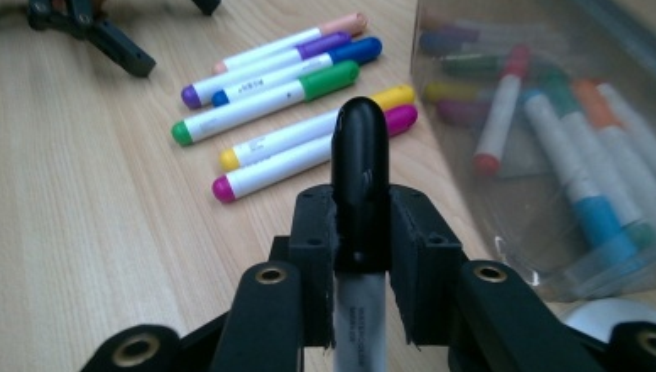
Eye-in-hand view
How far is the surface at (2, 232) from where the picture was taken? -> 197 mm
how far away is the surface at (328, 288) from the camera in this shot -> 76 mm
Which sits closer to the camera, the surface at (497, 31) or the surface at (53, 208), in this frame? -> the surface at (497, 31)
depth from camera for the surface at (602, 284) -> 153 mm
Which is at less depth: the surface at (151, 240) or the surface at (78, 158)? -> the surface at (151, 240)
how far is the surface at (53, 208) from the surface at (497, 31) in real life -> 243 mm
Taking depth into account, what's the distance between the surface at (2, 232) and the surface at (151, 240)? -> 82 mm
